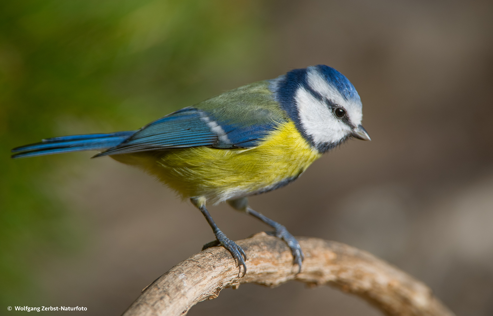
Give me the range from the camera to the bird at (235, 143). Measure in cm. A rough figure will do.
Estimated at 17 centimetres.

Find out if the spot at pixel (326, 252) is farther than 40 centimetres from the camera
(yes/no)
No.

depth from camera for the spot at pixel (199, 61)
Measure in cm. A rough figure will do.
Approximately 19 centimetres.

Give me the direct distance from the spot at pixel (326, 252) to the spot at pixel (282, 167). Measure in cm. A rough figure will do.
Estimated: 4 centimetres.

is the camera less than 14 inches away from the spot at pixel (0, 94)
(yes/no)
Yes.

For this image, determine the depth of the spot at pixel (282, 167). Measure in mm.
I'd estimate 172 millimetres.

